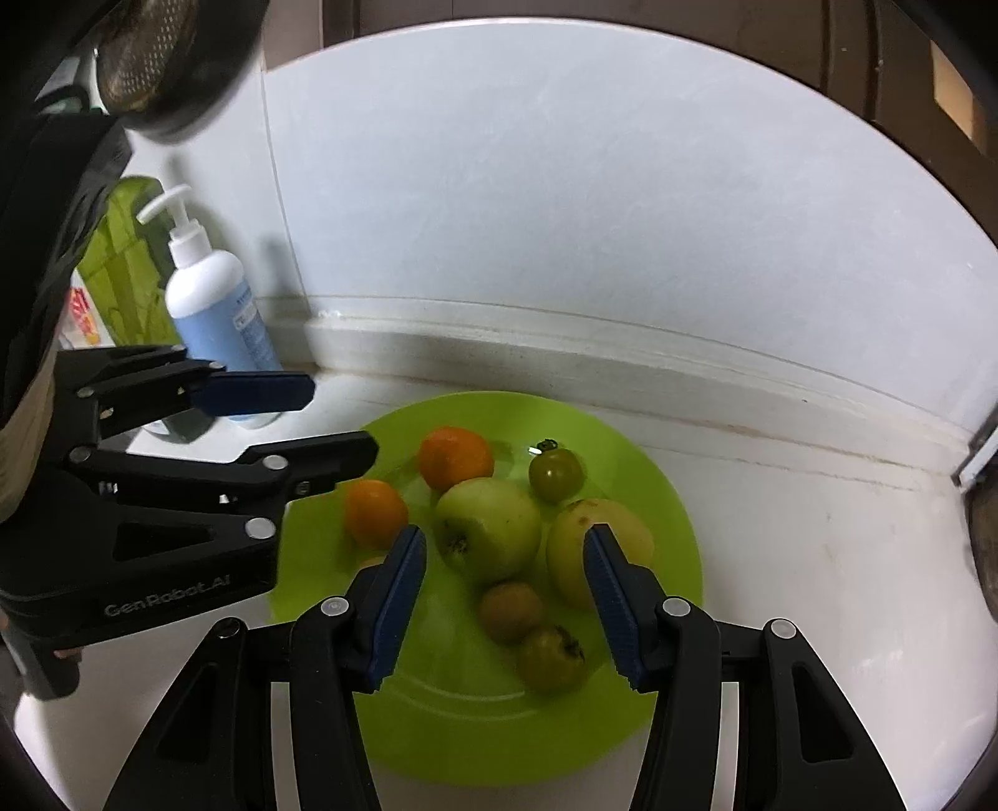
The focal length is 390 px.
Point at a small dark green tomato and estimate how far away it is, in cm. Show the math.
Location: (554, 476)
Endpoints: (530, 461), (582, 488)
Span in the image = sqrt((582 - 530)^2 + (488 - 461)^2) = 59 px
Actual span ≈ 3.2 cm
Depth = focal length * actual span / span in the image = 390 * 3.2 / 59 = 21.2 cm
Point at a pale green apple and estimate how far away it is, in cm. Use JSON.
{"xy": [490, 528], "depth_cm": 15.6}
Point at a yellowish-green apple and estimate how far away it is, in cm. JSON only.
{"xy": [571, 549], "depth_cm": 15.4}
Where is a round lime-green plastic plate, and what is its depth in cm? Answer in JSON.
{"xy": [474, 743], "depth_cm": 12.1}
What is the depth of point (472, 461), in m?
0.198
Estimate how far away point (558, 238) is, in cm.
20.2
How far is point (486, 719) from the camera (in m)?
0.131
